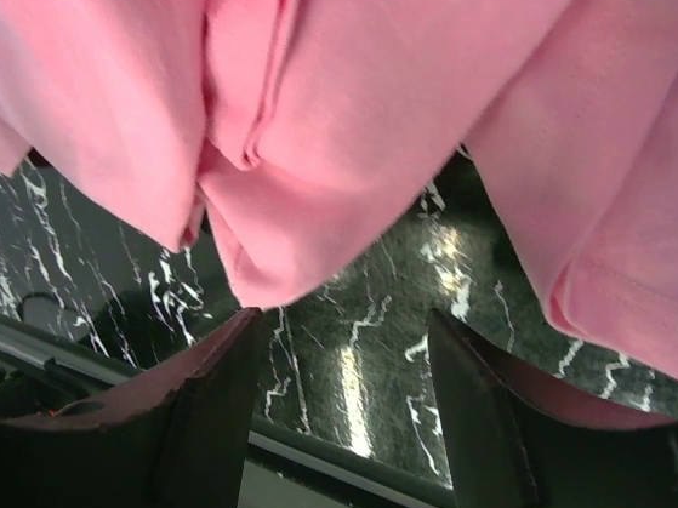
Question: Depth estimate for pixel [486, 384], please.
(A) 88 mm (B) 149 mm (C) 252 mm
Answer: (A) 88 mm

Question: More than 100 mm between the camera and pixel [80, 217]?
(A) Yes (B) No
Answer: (A) Yes

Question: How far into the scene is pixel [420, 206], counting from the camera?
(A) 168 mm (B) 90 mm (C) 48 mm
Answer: (A) 168 mm

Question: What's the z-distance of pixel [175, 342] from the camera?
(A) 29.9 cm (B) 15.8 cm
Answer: (A) 29.9 cm

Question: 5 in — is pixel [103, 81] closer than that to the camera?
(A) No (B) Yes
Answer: (A) No

